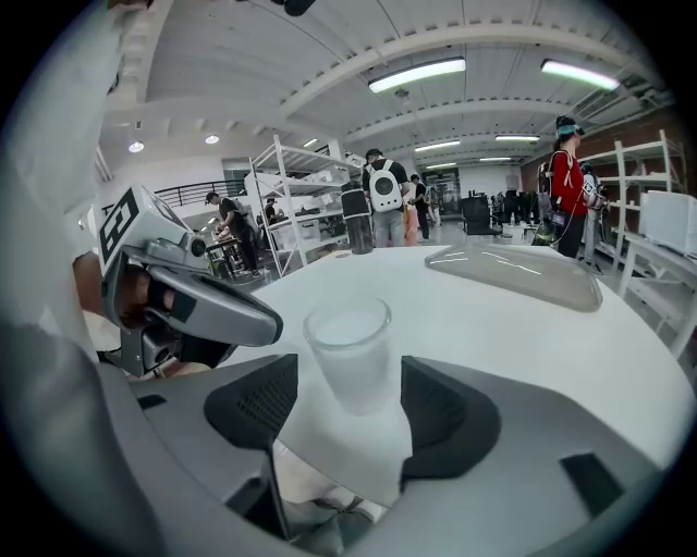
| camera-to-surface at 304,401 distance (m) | 0.13 |
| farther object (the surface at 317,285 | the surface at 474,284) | surface at 317,285 |
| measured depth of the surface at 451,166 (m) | 4.77 |
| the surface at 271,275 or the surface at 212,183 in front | surface at 271,275 |
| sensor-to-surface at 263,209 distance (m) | 2.01 |
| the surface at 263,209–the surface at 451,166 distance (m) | 6.44 |
